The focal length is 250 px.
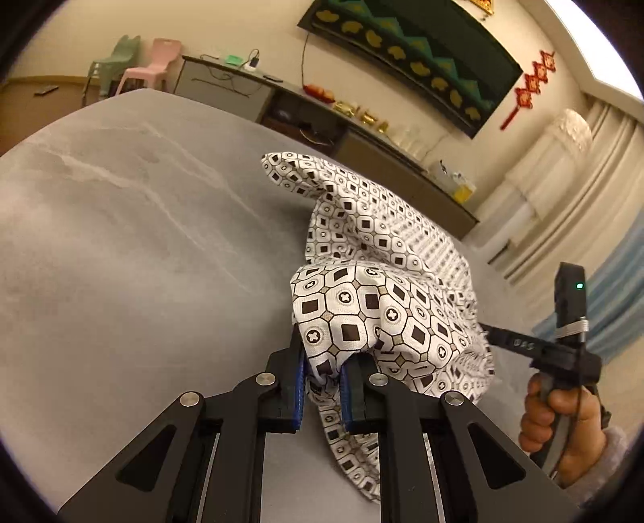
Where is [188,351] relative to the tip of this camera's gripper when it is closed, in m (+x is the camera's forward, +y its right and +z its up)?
(0.032, -0.100, -0.028)

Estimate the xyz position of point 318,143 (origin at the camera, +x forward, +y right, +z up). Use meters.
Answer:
(1.470, -0.008, 0.807)

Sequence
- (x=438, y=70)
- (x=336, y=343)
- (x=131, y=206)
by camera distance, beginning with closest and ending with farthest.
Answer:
1. (x=336, y=343)
2. (x=131, y=206)
3. (x=438, y=70)

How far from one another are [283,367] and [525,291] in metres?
2.240

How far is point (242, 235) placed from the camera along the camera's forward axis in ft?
0.876

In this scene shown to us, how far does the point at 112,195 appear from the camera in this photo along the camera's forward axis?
0.658 ft

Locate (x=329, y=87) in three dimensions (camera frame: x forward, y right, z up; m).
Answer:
(1.389, 0.060, 1.236)

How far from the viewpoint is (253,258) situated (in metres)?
0.255

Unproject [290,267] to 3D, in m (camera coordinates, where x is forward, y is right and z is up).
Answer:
(0.273, -0.033, 0.001)

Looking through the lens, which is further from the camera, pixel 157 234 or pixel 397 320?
pixel 157 234

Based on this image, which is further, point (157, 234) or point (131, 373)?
point (157, 234)

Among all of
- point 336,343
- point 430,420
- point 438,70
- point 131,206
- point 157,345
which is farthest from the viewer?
point 438,70

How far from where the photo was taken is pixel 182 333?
0.169 metres

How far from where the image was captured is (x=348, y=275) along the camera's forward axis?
0.117 m

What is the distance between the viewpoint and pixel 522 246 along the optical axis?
160.2 cm

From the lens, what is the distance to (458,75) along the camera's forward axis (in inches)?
43.50

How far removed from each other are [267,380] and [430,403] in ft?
0.184

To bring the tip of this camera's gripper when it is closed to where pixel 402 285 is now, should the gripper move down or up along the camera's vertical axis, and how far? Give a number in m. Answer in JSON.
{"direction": "up", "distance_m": 0.026}

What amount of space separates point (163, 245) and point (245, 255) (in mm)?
86

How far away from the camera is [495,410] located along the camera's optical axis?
283 millimetres

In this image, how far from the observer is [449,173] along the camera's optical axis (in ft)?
5.591

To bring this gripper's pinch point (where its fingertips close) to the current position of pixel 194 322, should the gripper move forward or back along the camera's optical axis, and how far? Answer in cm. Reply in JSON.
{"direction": "forward", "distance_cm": 5.0}

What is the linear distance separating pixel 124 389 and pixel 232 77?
162.1cm

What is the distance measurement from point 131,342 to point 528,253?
2.346m

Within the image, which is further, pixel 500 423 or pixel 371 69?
pixel 371 69

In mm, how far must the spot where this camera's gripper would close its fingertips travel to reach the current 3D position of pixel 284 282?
132

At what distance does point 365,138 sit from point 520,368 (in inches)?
57.24
